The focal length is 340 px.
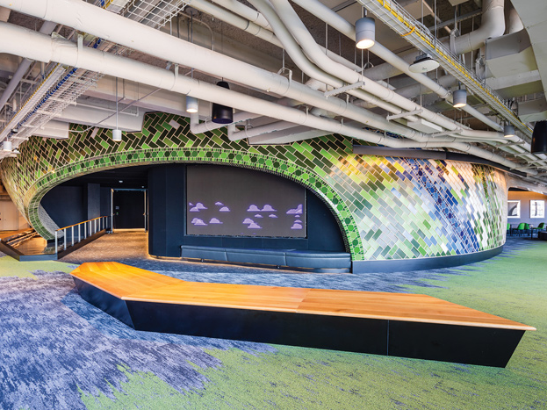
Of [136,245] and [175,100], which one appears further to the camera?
[136,245]

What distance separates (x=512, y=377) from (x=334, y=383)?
4.89ft

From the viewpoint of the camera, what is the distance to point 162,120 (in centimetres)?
835

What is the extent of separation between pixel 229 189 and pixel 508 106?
608cm

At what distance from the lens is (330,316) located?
327cm

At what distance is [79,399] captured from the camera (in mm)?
2490

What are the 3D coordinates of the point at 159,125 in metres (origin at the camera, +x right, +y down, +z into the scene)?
(-2.79, -1.95, 8.35)

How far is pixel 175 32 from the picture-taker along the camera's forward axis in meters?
4.20

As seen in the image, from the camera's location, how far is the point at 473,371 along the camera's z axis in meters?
2.95

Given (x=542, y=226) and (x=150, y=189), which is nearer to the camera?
(x=150, y=189)

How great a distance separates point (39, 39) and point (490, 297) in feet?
22.0

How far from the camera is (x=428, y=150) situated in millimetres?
8393

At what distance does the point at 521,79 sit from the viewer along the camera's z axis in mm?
4473

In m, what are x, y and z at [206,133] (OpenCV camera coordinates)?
(-1.58, -1.71, 8.14)

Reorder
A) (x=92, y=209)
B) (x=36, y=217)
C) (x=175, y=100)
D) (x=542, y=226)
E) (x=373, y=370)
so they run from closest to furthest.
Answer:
(x=373, y=370) → (x=175, y=100) → (x=36, y=217) → (x=92, y=209) → (x=542, y=226)

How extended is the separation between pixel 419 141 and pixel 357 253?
269cm

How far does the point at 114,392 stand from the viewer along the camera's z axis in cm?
259

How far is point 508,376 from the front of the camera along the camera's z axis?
2.90 m

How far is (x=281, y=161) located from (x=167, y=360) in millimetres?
5578

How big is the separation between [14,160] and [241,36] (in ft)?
37.9

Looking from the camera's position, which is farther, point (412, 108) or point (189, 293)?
point (412, 108)

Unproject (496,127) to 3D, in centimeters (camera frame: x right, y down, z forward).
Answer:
(403, -140, 631)

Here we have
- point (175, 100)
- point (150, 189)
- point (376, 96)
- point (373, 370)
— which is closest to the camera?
point (373, 370)
